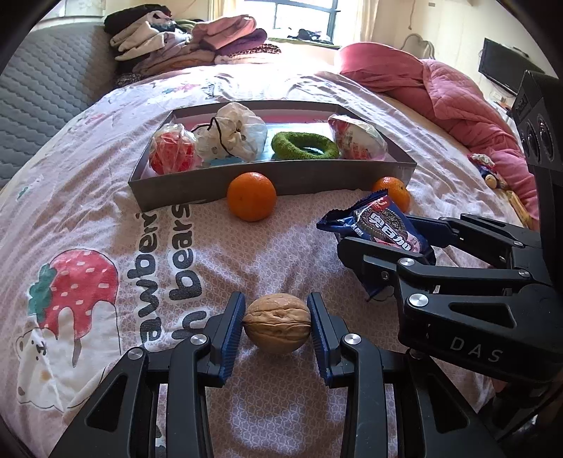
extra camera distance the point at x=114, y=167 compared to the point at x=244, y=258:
7.0 cm
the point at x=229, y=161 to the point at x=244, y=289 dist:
15.1 cm
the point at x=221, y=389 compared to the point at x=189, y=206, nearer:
the point at x=221, y=389
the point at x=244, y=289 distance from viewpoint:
13.5 cm
